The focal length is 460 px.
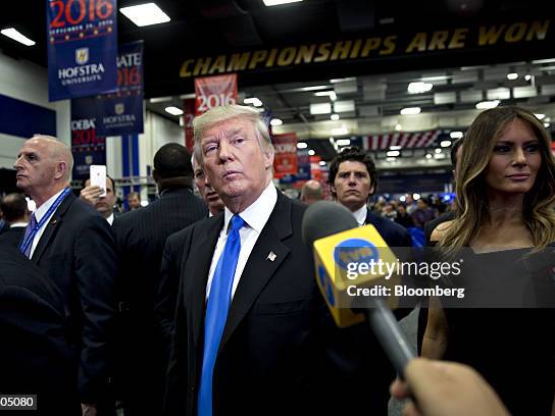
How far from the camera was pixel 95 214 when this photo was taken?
8.43ft

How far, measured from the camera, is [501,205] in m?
1.70

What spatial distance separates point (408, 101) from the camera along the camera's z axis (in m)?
15.8

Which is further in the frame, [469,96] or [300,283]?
[469,96]

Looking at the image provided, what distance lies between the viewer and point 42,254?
244 cm

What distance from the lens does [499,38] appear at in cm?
768

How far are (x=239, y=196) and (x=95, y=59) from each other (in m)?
4.59

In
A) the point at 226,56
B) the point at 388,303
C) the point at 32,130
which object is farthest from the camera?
the point at 32,130

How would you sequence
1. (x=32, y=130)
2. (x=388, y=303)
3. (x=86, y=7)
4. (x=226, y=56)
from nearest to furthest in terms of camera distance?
(x=388, y=303) → (x=86, y=7) → (x=226, y=56) → (x=32, y=130)

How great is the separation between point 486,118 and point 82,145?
313 inches

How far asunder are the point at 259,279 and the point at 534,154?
1.08m

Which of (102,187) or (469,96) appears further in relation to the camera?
(469,96)

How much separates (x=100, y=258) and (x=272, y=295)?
4.66 feet

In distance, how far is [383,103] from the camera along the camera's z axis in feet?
51.6

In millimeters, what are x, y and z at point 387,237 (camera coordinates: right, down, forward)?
(716, 190, 3026)

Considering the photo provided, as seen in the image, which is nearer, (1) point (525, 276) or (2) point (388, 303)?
(2) point (388, 303)

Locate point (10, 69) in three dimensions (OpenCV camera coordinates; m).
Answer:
(-5.96, -3.09, 10.38)

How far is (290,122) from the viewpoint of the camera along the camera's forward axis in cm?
1870

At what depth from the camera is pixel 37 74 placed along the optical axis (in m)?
11.2

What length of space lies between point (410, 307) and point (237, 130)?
893mm

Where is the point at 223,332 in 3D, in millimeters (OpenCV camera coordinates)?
(-163, 380, 1411)

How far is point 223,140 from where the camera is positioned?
5.48ft

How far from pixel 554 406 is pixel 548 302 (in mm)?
312
